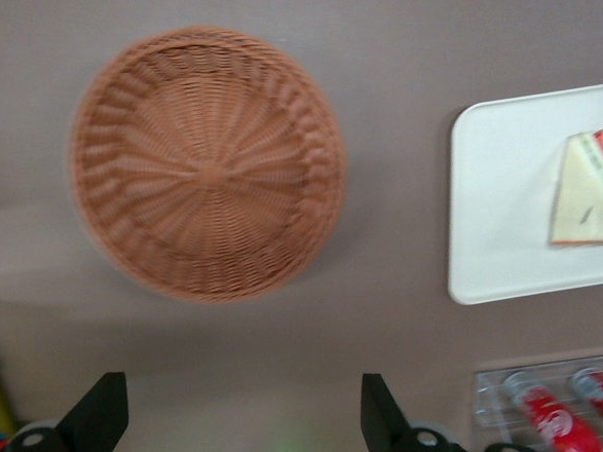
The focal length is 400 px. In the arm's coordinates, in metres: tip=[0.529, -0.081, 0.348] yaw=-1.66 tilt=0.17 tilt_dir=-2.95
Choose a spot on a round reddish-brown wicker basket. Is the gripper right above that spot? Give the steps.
Round reddish-brown wicker basket: at (206, 159)
Going straight down, the gripper lands at: (251, 204)
Error right in the image ≈ -0.050 m
Error up in the image ≈ 0.054 m
Image right, in the arm's axes = (cos(yaw), sin(yaw)) = (cos(-1.66), sin(-1.66)) = (-0.089, -0.996)
Image up, in the arm's axes = (-sin(yaw), cos(yaw)) = (0.996, -0.089)
Move = error right × image right + error up × image up = -0.050 × (-0.089, -0.996) + 0.054 × (0.996, -0.089) = (0.058, 0.045) m
Target = tip + move = (0.529, -0.081) + (0.058, 0.045) = (0.587, -0.036) m
Distance to move = √(0.058² + 0.045²) = 0.073 m
Lined up (within 0.02 m)? 0.073 ≥ 0.02, so no
